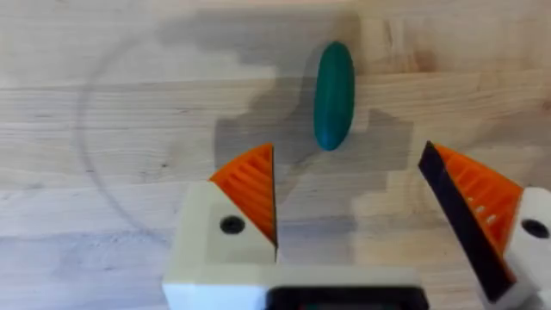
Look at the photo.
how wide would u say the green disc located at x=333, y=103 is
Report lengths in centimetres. I'd say 3 centimetres.
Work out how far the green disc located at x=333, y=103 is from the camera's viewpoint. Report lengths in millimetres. The depth is 216 millimetres.
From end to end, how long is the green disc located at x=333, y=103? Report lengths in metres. Estimated 0.08 metres.
